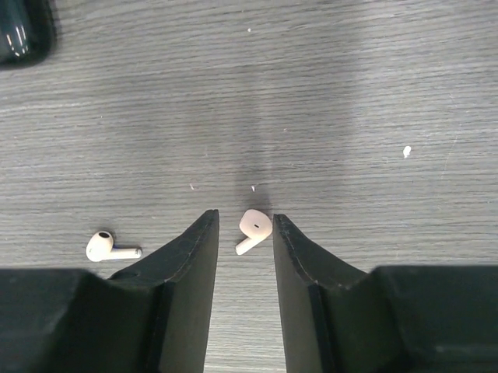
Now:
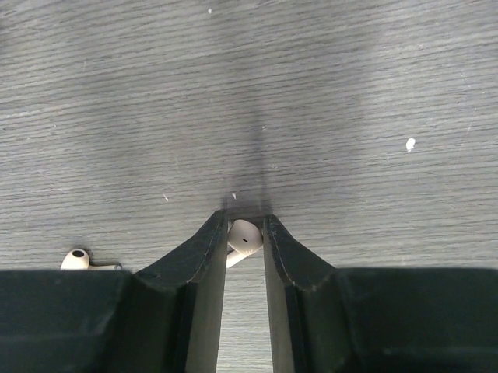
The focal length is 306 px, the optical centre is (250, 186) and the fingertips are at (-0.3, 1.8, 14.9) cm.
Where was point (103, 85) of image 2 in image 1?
[150, 84]
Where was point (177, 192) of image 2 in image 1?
[203, 182]
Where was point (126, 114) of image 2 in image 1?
[166, 110]
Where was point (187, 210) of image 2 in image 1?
[209, 200]
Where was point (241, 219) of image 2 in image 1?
[254, 209]
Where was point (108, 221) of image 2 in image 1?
[135, 206]
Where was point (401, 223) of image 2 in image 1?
[396, 220]
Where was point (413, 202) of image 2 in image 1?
[407, 202]
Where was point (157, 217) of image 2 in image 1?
[181, 205]
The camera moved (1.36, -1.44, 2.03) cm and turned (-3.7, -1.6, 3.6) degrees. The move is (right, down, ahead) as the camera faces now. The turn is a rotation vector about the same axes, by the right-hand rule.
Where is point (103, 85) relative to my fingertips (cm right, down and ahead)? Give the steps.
Match in image 1: (150, 84)
Lens distortion: small
Without the rotation = (150, 84) rotated by (3.7, 1.6, -3.6) degrees = (150, 69)
Shift in x = 150 - 103 = 47 px
Pixels from centre = 150 - 250 = -100 px
Depth = (focal length × move right - pixels from centre × move ahead) / shift = (306 × 1.36 - (-100) × 2.03) / 47 = (416.16 - (-203)) / 47 = 619.16 / 47 = 13.2 cm
Right of the camera = (x - centre x) × depth / focal length = (103 - 250) × 13.2 / 306 = -6.3 cm
Down from the camera = (y - centre y) × depth / focal length = (85 - 186) × 13.2 / 306 = -4.4 cm
From the fingertips = (right, down, depth) - fingertips = (-6.3, -4.4, 13.2) - (-0.3, 1.8, 14.9) = (-6.0, -6.2, -1.7) cm
Between the fingers? no
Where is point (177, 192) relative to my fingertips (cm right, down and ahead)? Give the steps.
Match in image 1: (203, 182)
Lens distortion: small
Without the rotation = (203, 182) rotated by (3.7, 1.6, -3.6) degrees = (211, 165)
Shift in x = 211 - 177 = 34 px
Pixels from centre = 211 - 250 = -39 px
Depth = (focal length × move right - pixels from centre × move ahead) / shift = (306 × 1.36 - (-39) × 2.03) / 34 = (416.16 - (-79.17)) / 34 = 495.33 / 34 = 14.6 cm
Right of the camera = (x - centre x) × depth / focal length = (177 - 250) × 14.6 / 306 = -3.5 cm
Down from the camera = (y - centre y) × depth / focal length = (192 - 186) × 14.6 / 306 = 0.3 cm
From the fingertips = (right, down, depth) - fingertips = (-3.5, 0.3, 14.6) - (-0.3, 1.8, 14.9) = (-3.2, -1.5, -0.3) cm
Between the fingers? maybe
